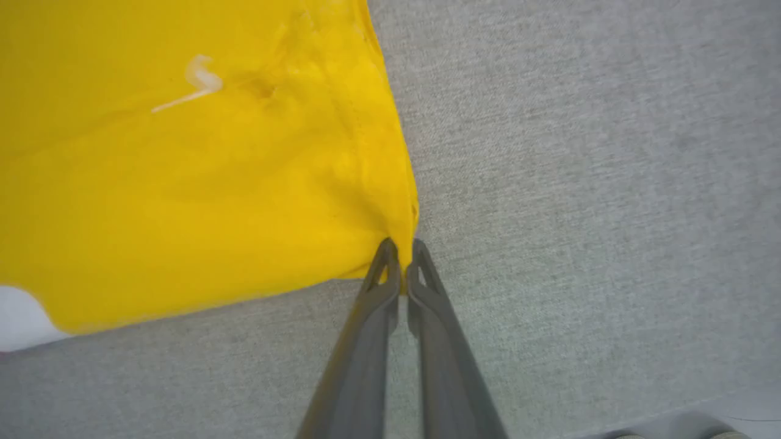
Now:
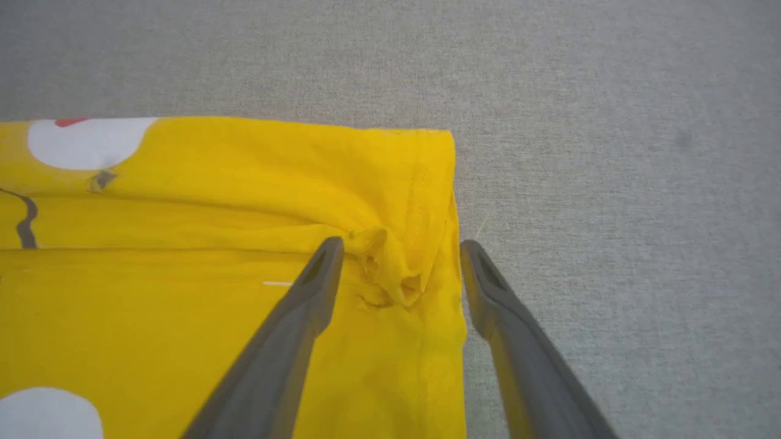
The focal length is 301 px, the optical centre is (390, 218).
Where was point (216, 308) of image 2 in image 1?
[115, 163]
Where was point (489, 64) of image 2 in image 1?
out of view
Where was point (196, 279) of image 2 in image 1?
[87, 140]
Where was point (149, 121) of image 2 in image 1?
out of view
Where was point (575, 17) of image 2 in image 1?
out of view
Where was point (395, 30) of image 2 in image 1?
out of view
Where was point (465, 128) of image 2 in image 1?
out of view
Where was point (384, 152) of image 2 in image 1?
out of view
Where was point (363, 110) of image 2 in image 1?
out of view
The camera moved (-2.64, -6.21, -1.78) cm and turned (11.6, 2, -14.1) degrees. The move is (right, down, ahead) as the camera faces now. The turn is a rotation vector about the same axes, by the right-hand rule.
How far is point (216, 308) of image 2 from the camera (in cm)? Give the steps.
Match in image 1: (115, 163)
Lens distortion: too large to triangulate
Depth ≈ 12.7 cm
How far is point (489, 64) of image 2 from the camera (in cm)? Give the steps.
Match in image 1: out of view, so can't triangulate
Depth ≈ 16.7 cm
